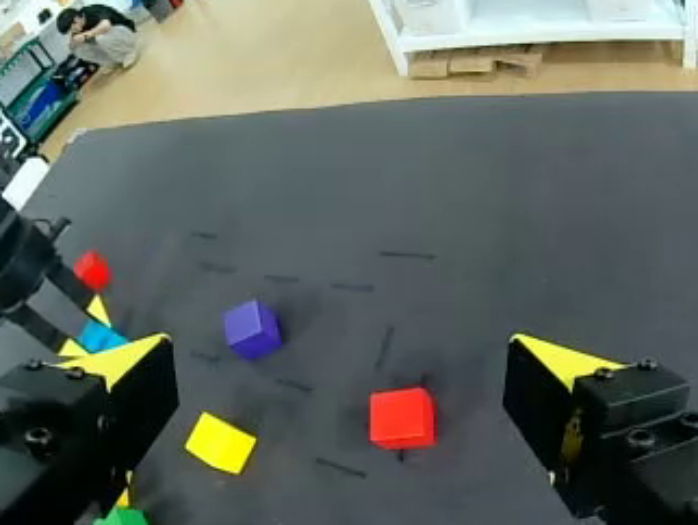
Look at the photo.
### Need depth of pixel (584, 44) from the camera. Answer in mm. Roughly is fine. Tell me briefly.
1409 mm from the camera.

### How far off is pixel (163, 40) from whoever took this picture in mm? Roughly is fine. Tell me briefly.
3457 mm.

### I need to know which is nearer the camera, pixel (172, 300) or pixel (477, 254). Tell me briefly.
Pixel (477, 254).

